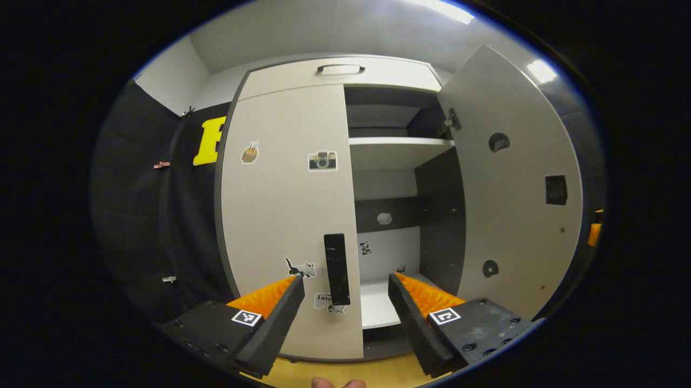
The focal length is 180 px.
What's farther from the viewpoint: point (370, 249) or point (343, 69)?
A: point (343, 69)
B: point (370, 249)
B: point (370, 249)
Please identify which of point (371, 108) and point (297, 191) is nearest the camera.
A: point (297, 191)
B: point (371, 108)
A: point (297, 191)
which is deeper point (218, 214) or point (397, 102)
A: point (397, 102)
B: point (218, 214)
A: point (397, 102)
